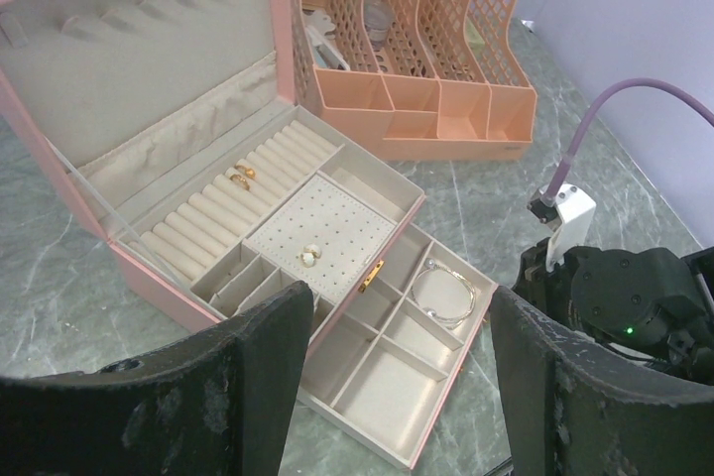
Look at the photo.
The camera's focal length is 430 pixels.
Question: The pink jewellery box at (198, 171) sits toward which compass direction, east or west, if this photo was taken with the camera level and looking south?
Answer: east

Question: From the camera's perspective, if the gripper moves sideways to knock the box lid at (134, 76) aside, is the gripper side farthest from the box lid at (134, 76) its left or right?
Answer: right

